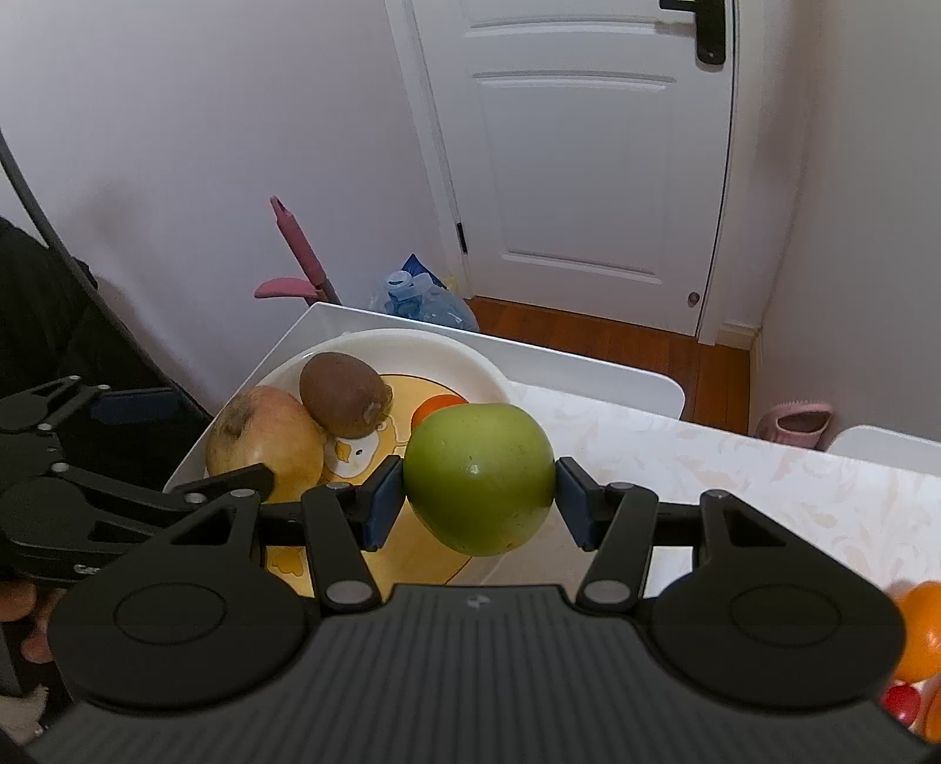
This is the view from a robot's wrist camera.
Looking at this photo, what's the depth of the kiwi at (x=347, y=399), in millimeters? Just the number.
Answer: 256
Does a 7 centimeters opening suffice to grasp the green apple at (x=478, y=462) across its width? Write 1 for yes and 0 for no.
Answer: 1
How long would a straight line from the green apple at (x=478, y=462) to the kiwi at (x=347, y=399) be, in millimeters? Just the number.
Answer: 157
